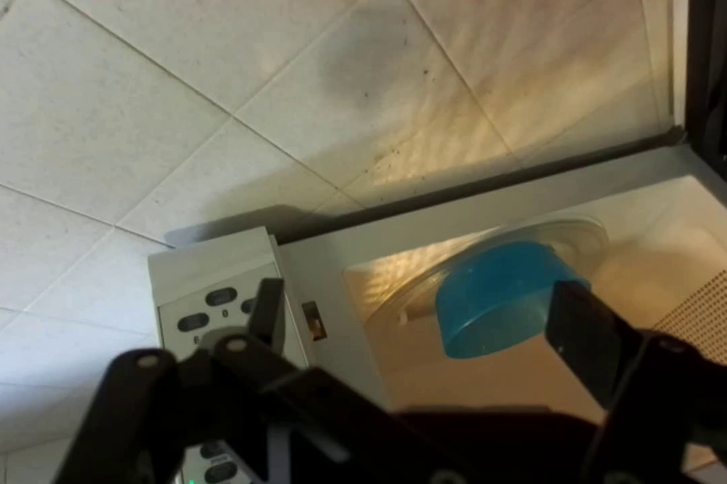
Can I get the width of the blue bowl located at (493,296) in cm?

10.2 cm.

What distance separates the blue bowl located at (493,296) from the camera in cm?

33.9 cm.

